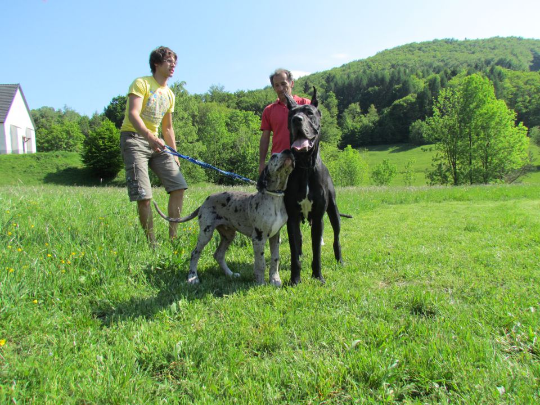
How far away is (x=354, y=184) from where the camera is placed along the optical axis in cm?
4475

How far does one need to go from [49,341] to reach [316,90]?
344cm

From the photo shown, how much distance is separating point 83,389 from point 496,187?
68.0 ft

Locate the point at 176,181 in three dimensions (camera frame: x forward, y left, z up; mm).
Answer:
(5129, 1457, 328)

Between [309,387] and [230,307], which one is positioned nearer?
[309,387]

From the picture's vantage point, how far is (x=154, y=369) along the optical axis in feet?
7.79

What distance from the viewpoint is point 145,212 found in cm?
497

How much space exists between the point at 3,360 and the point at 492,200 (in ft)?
49.6

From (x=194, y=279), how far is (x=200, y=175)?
36.9 metres

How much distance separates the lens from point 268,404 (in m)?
1.96

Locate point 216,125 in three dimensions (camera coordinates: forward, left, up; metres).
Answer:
(53.41, 8.61, 12.53)

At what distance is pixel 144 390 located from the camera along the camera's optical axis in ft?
6.91

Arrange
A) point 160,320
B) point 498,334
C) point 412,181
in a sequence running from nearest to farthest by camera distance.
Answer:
point 498,334, point 160,320, point 412,181

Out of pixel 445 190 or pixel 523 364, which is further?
pixel 445 190

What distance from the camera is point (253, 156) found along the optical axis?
49.9 m

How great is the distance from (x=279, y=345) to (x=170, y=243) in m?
2.97

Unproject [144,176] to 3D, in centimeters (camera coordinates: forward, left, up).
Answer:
(484, 184, 38)

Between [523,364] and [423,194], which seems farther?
[423,194]

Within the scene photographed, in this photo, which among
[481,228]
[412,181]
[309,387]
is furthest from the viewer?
[412,181]

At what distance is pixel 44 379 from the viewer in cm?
212

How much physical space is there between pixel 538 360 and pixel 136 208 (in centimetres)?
656

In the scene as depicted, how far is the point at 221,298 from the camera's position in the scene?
360 cm

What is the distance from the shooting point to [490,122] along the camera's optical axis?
117ft
